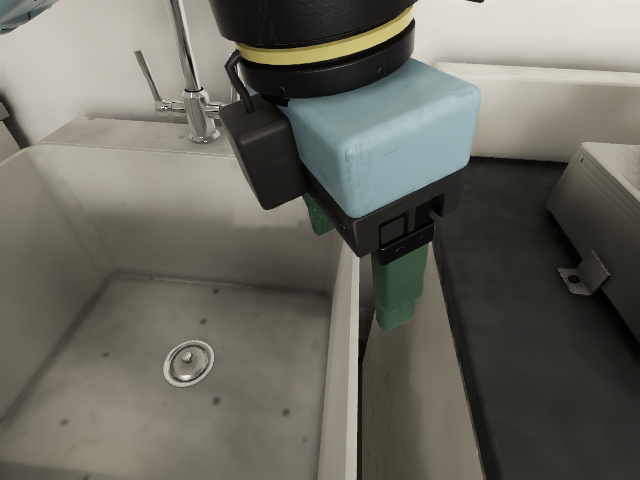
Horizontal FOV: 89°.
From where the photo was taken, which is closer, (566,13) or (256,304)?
(566,13)

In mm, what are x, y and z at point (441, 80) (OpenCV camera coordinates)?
(36, -48, 98)

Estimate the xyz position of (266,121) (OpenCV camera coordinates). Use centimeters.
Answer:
(-1.9, -4.2, 11.6)

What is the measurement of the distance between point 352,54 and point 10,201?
655 millimetres

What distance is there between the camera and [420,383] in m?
0.437

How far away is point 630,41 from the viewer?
1.596 ft

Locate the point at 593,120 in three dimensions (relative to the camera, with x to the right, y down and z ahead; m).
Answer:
(0.417, -0.182, 0.497)

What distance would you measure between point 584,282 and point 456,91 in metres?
0.369

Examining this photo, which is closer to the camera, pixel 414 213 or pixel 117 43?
pixel 414 213

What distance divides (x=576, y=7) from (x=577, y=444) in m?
0.562

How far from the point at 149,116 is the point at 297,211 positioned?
1.169 ft

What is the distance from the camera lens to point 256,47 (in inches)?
3.96

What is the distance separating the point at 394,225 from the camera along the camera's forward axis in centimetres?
11.6

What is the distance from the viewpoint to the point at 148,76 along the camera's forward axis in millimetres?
517

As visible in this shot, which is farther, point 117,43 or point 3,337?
point 117,43

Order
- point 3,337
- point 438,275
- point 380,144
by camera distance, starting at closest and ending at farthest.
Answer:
1. point 380,144
2. point 438,275
3. point 3,337

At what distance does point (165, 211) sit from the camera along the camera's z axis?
0.621 m

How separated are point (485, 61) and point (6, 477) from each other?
95.5cm

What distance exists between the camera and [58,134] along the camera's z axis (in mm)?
580

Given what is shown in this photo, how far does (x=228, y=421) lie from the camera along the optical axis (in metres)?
0.530

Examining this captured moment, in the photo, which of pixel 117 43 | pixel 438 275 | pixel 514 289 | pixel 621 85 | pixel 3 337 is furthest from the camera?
pixel 117 43

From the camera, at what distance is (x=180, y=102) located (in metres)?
0.540

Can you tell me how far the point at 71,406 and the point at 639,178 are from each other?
0.830m
